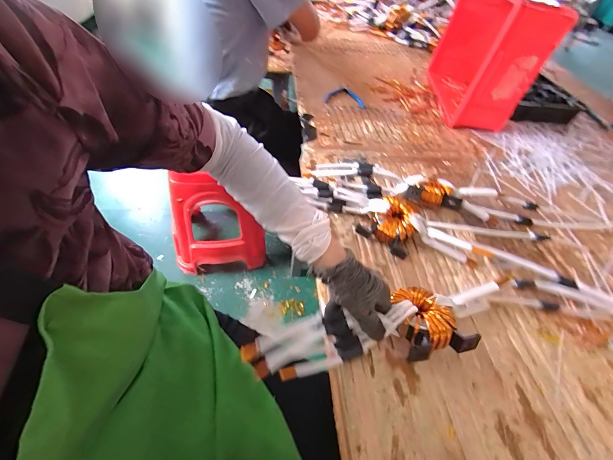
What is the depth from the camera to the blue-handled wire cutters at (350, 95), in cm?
90.7
